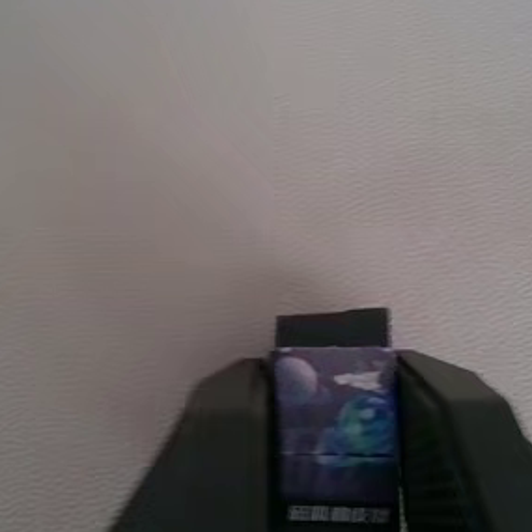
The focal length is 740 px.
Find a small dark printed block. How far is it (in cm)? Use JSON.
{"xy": [335, 392], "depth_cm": 9.0}
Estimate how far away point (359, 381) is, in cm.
9.0
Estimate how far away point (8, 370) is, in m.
0.110
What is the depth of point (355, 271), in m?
0.117
